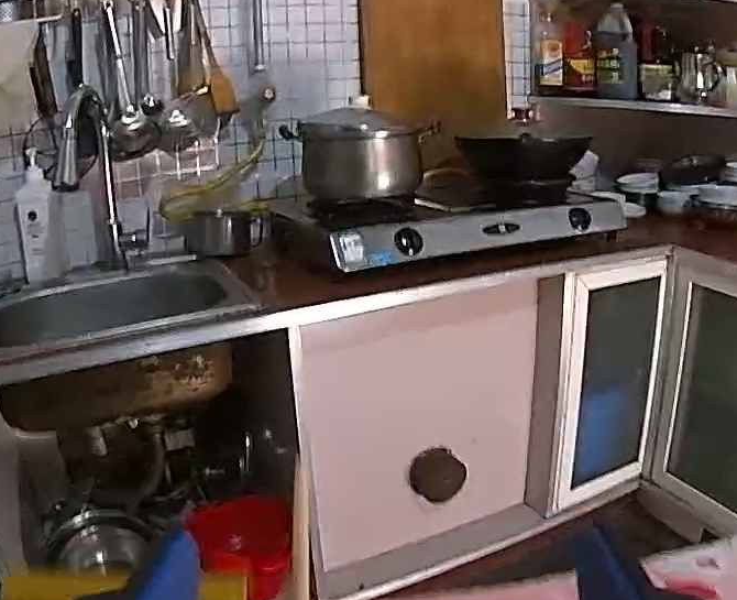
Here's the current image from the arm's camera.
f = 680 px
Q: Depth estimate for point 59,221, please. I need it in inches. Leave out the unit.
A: 53.7
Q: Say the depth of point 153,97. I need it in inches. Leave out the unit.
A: 53.5
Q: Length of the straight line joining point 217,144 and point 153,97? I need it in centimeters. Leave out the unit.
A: 18.7
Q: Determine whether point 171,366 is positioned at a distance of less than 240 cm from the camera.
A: yes
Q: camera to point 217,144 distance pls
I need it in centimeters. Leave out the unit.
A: 147.4
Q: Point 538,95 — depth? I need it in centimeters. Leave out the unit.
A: 181.7
